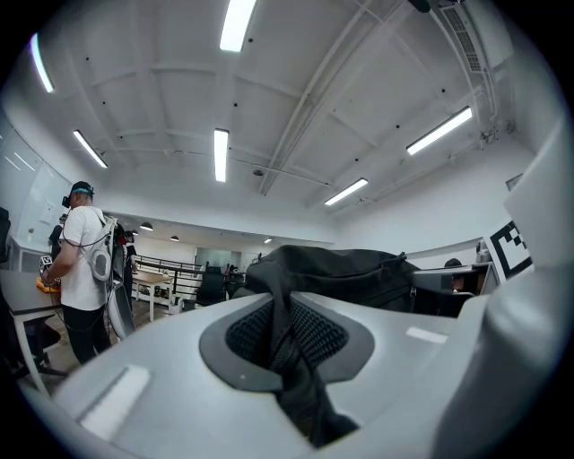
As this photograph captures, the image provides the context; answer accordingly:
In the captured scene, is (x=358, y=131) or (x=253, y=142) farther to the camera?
(x=253, y=142)

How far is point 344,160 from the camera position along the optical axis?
2.813 metres

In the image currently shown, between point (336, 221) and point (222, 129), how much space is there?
4.739 metres

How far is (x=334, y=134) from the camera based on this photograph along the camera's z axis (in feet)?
7.260

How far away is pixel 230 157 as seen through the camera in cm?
292.4

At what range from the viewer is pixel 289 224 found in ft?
14.367

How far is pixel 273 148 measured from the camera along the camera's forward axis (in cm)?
271.2

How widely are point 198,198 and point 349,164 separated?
4.082 m

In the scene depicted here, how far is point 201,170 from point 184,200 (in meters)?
0.972

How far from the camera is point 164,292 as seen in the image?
281.0 centimetres

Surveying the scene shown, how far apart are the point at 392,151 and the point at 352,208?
2.354 m

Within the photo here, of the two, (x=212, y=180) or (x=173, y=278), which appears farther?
(x=212, y=180)

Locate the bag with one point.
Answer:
(336, 273)

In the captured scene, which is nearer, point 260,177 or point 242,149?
point 242,149

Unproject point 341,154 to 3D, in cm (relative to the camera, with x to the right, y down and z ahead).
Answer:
(126.8, -163.8, 266.0)

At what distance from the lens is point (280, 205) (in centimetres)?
441.8

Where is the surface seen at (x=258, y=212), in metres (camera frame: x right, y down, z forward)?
(-0.777, -0.462, 4.049)

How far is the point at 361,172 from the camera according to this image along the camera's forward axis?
9.712 feet
